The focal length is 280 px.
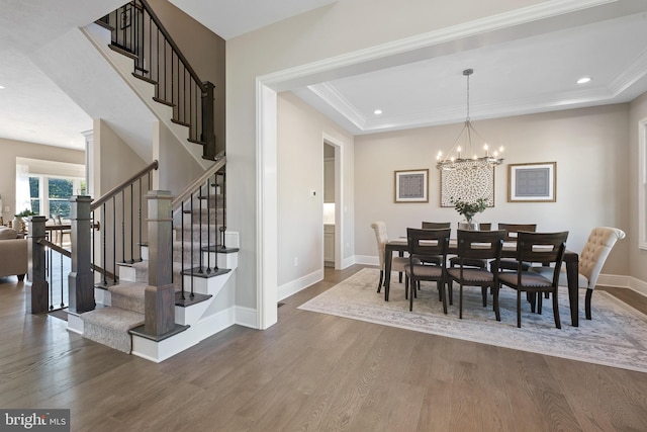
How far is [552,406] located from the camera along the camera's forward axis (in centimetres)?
166

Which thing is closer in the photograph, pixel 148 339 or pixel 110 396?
pixel 110 396

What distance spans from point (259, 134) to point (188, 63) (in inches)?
105

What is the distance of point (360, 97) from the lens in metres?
4.51

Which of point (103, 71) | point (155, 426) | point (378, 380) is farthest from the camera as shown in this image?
point (103, 71)

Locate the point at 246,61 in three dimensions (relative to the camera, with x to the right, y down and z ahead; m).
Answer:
(-0.78, -1.56, 2.81)

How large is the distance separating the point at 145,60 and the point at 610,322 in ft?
21.8

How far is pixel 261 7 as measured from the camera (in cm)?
243

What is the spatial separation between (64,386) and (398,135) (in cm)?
587

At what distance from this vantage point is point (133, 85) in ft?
10.6

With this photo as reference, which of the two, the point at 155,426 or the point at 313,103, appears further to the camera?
the point at 313,103

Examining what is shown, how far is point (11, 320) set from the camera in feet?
9.36

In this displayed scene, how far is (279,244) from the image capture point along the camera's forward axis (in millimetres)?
3805

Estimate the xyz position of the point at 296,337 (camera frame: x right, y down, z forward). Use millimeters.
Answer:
(-248, 1122, 2578)

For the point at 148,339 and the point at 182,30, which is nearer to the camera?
the point at 148,339

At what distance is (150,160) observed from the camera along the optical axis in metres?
4.54

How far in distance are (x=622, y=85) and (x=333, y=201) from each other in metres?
4.64

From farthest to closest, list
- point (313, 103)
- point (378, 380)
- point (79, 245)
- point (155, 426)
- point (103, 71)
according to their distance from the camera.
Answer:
point (313, 103) > point (103, 71) > point (79, 245) > point (378, 380) > point (155, 426)

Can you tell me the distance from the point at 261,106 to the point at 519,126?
4.60 m

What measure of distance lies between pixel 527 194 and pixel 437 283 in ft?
7.90

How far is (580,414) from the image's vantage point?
1595 mm

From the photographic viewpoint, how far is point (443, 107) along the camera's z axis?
4.96 m

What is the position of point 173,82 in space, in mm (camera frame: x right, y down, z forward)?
(-2208, -1963, 4102)
